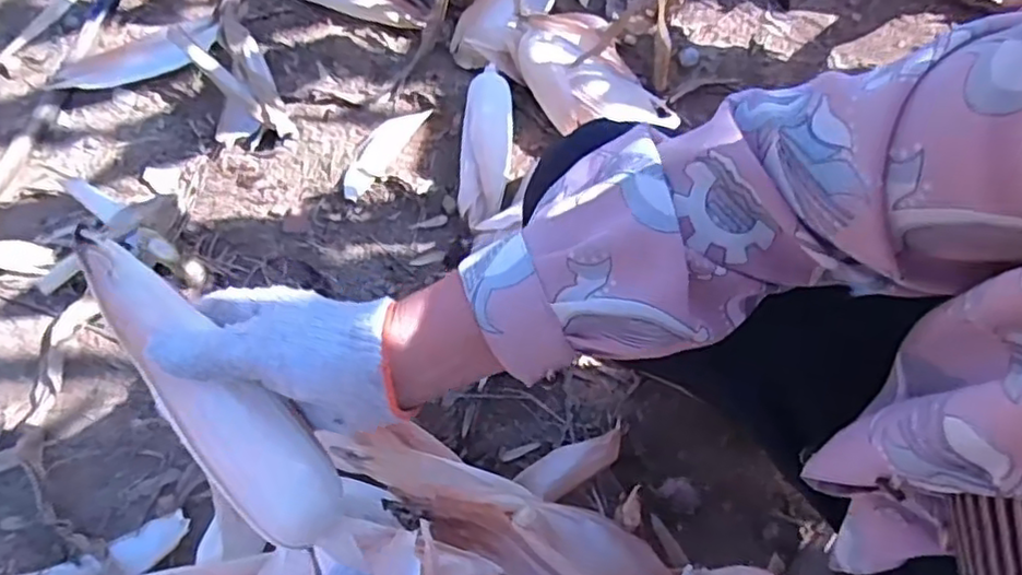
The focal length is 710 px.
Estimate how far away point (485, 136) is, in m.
0.859
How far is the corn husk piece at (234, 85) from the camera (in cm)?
90.6
